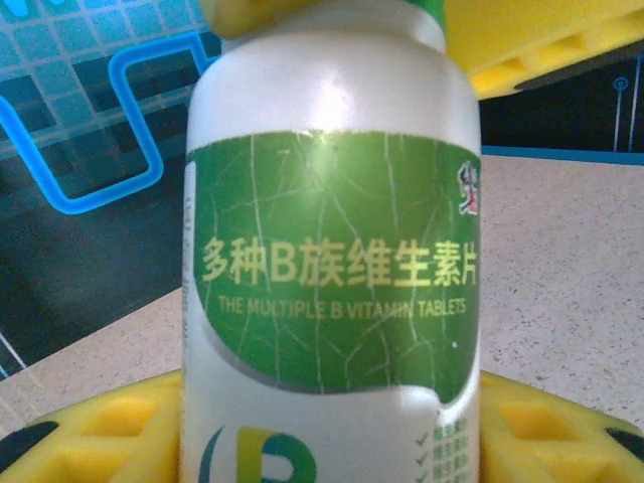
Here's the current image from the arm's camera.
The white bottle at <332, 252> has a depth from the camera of 48mm.
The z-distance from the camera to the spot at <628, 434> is 61mm.
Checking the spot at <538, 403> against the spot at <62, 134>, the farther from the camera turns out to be the spot at <62, 134>.
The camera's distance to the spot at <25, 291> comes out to 441mm.
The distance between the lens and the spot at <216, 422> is 52mm.
